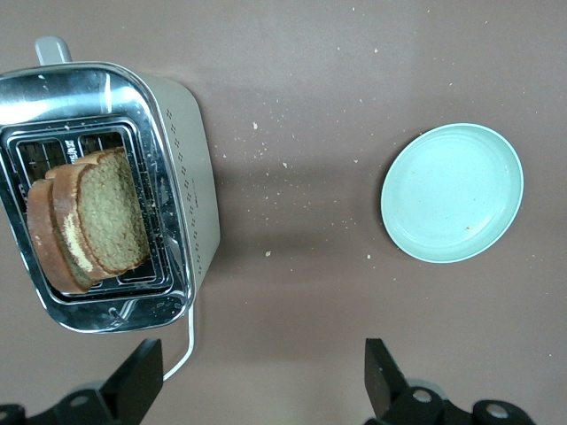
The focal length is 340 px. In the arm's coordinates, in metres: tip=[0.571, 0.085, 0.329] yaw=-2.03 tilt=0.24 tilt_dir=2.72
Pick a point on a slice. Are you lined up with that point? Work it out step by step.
Slice: at (66, 276)
Spot straight below the gripper: (276, 184)
Gap right in the picture ≈ -0.165 m
Gap up in the picture ≈ -0.018 m
Picture right, in the arm's axes = (cos(yaw), sin(yaw)) = (cos(-2.03), sin(-2.03)) = (-0.443, -0.896)
Picture up, in the arm's axes = (-sin(yaw), cos(yaw)) = (0.896, -0.443)
Move = gap right × picture right + gap up × picture up = -0.165 × (-0.443, -0.896) + (-0.018) × (0.896, -0.443) = (0.057, 0.156) m
Goal = tip + move = (0.571, 0.085) + (0.057, 0.156) = (0.628, 0.241) m
Length of the move = √(0.057² + 0.156²) = 0.166 m
Lined up (within 0.02 m)? 0.166 ≥ 0.02, so no
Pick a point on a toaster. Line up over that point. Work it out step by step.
Toaster: at (66, 110)
Spot straight below the gripper: (276, 184)
Gap right in the picture ≈ -0.164 m
Gap up in the picture ≈ 0.108 m
Picture right, in the arm's axes = (cos(yaw), sin(yaw)) = (cos(-2.03), sin(-2.03)) = (-0.443, -0.896)
Picture up, in the arm's axes = (-sin(yaw), cos(yaw)) = (0.896, -0.443)
Move = gap right × picture right + gap up × picture up = -0.164 × (-0.443, -0.896) + 0.108 × (0.896, -0.443) = (0.169, 0.099) m
Goal = tip + move = (0.571, 0.085) + (0.169, 0.099) = (0.740, 0.184) m
Length of the move = √(0.169² + 0.099²) = 0.196 m
Lined up already (within 0.02 m)? 0.196 ≥ 0.02, so no
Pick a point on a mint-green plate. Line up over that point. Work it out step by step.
Mint-green plate: at (454, 188)
Spot straight below the gripper: (276, 184)
Gap right in the picture ≈ 0.253 m
Gap up in the picture ≈ -0.010 m
Picture right, in the arm's axes = (cos(yaw), sin(yaw)) = (cos(-2.03), sin(-2.03)) = (-0.443, -0.896)
Picture up, in the arm's axes = (-sin(yaw), cos(yaw)) = (0.896, -0.443)
Move = gap right × picture right + gap up × picture up = 0.253 × (-0.443, -0.896) + (-0.010) × (0.896, -0.443) = (-0.121, -0.222) m
Goal = tip + move = (0.571, 0.085) + (-0.121, -0.222) = (0.450, -0.137) m
Length of the move = √((-0.121)² + (-0.222)²) = 0.253 m
Lined up already (within 0.02 m)? 0.253 ≥ 0.02, so no
